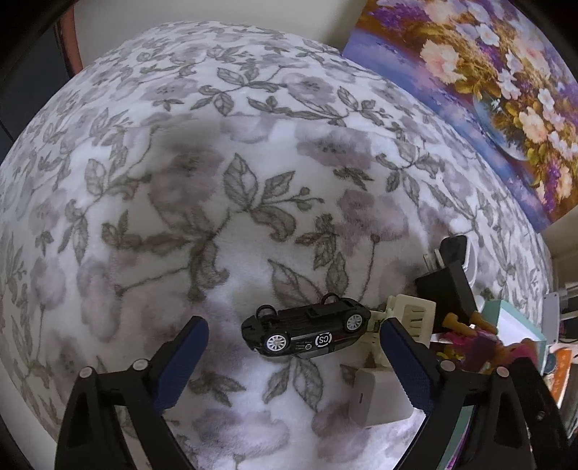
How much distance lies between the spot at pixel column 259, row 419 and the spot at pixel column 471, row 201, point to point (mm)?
About 325 mm apart.
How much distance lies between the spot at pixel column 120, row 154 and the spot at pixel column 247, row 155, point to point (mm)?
About 123 mm apart.
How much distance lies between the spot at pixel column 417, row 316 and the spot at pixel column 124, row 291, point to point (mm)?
About 205 mm apart.
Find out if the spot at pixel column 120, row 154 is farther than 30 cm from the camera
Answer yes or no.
No
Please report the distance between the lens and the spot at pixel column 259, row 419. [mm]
I'd say 117 mm.
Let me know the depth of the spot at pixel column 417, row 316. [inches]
The spot at pixel column 417, row 316 sits about 5.2 in away.
